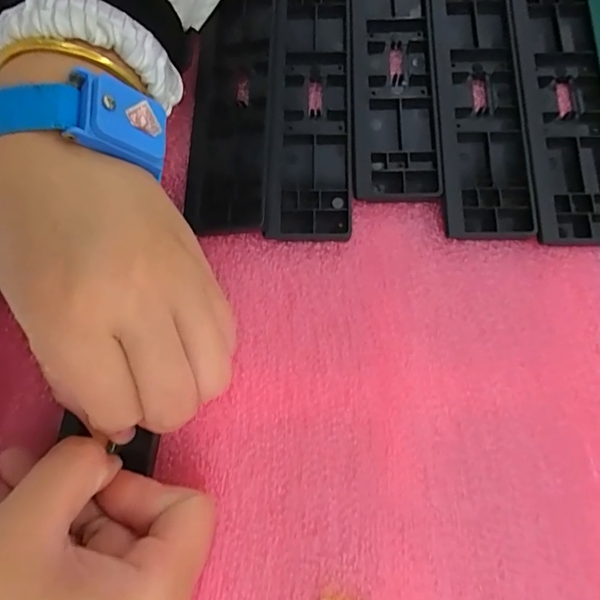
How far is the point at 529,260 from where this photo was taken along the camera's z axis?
0.217 meters

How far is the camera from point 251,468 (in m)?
0.204

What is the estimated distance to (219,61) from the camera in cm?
24.6

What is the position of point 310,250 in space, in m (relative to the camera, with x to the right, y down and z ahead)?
(0.005, -0.024, 0.224)

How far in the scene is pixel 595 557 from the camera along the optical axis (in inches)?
7.38

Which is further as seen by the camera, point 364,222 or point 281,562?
point 364,222

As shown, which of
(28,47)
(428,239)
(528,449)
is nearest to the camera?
(28,47)

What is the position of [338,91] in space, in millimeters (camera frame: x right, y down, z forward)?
(21, -113, 245)

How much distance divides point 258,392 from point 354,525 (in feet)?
0.225

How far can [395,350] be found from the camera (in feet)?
0.690

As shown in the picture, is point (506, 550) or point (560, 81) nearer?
point (506, 550)

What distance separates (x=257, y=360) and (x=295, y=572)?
88mm

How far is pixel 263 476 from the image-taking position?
7.97 inches

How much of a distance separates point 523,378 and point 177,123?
0.214 meters

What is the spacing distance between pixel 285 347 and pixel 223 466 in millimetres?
58

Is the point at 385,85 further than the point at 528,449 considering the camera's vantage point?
Yes

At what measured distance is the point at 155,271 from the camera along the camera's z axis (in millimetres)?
159

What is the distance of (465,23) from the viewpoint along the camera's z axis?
25.0 cm

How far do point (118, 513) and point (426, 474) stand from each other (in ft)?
0.409

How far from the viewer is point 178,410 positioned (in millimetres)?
168

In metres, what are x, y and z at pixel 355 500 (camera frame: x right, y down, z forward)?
(0.024, 0.085, 0.198)

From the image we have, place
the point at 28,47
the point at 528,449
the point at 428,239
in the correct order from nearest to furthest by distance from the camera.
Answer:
the point at 28,47, the point at 528,449, the point at 428,239

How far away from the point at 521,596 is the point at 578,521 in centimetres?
3.8
